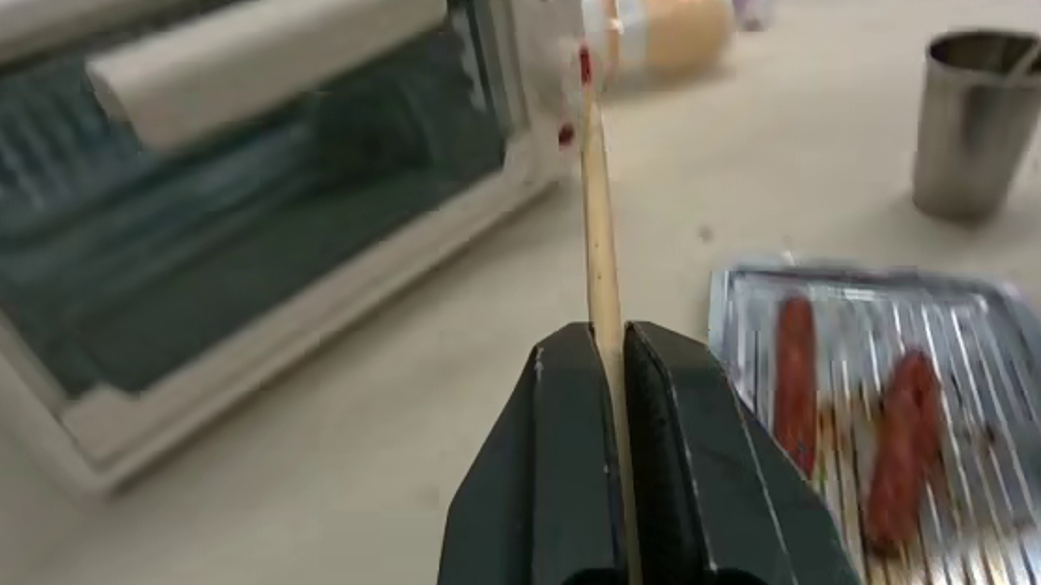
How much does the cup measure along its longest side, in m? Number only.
0.097

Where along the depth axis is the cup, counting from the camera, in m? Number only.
0.358

